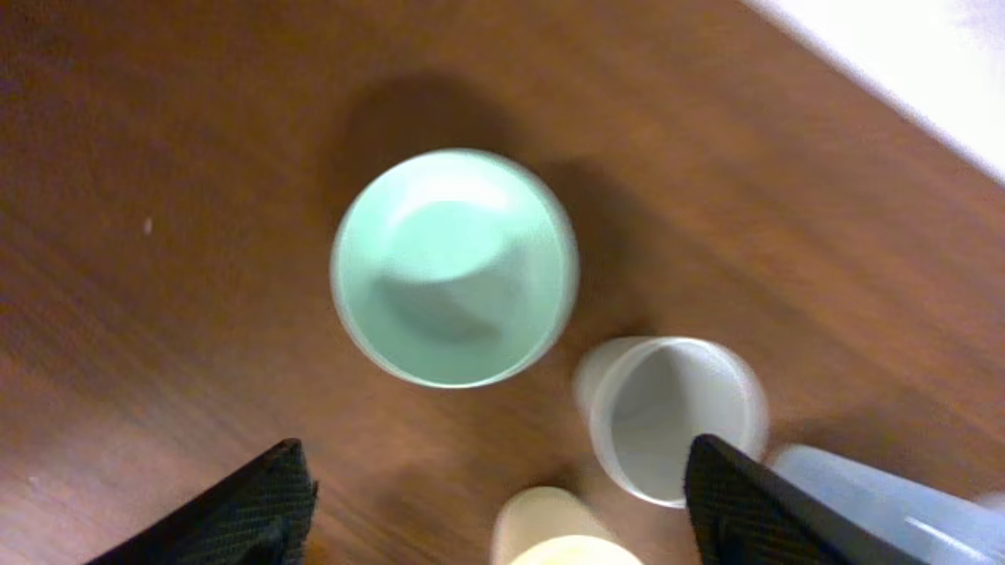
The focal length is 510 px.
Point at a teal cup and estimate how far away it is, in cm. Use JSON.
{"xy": [456, 264], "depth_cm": 30.0}
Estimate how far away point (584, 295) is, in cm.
31.0
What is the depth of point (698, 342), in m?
0.233
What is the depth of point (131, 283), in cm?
28.6
